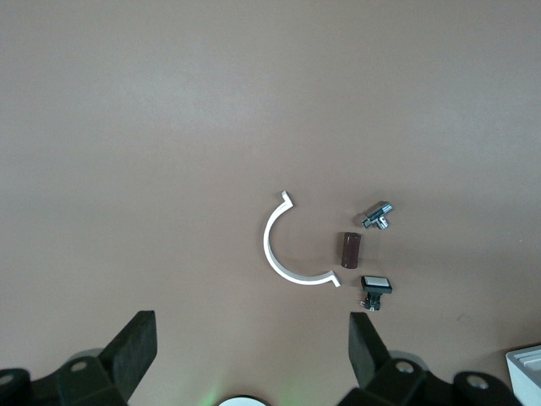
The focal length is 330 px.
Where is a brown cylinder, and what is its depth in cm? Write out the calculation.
Position in the image: (351, 249)
Endpoints: (348, 268), (353, 232)
Span in pixels = √((353 - 348)² + (268 - 232)²) = 36 px
True span ≈ 6.5 cm
Distance from the camera = focal length × true span / span in pixels = 330 × 6.5 / 36 = 59.6 cm
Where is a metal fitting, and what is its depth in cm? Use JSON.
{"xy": [377, 216], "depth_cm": 57.2}
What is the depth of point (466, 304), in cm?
61.3
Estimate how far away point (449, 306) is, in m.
0.62
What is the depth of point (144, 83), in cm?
57.6
